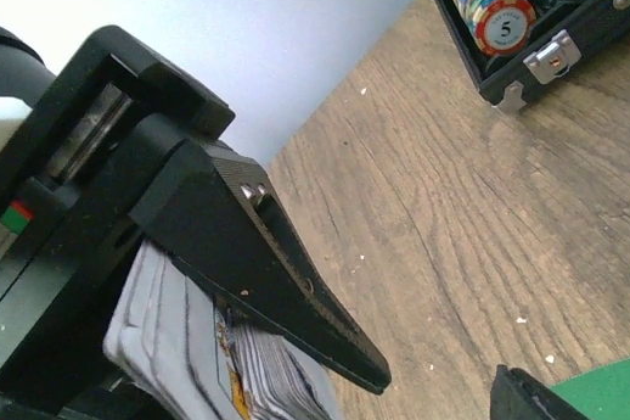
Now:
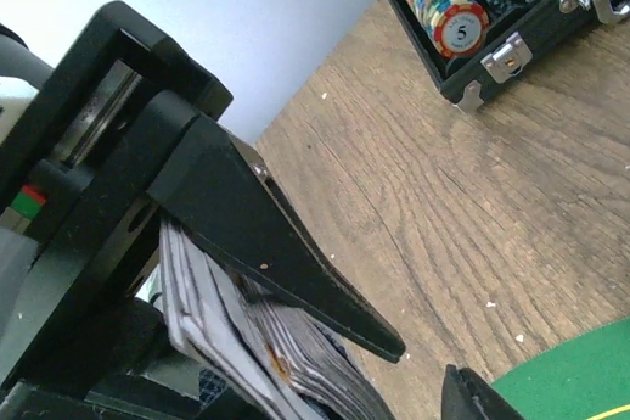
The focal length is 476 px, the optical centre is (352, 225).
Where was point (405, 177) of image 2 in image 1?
[440, 179]
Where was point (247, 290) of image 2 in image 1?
[232, 312]
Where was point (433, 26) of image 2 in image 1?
[475, 22]
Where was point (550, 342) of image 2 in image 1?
[582, 367]
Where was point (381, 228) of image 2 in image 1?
[412, 231]
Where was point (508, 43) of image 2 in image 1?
[555, 41]
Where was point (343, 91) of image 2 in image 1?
[382, 87]
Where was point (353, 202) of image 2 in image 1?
[385, 203]
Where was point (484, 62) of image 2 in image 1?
[527, 62]
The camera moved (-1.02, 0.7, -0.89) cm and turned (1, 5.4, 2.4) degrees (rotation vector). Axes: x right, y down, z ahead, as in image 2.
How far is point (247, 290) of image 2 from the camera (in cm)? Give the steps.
Same point in image 1: (232, 312)
Lens distortion: small
With the camera's turn undone = (232, 312) rotated by (-1, -5.4, -2.4) degrees = (187, 329)
Parallax in x = 187 - 247 = -60 px
Pixels from centre = 187 - 352 = -165 px
Depth = (focal length · move right - pixels from centre · move ahead) / parallax = (476 · (-1.02) - (-165) · (-0.89)) / (-60) = (-485.52 - 146.85) / (-60) = -632.37 / (-60) = 10.5 cm
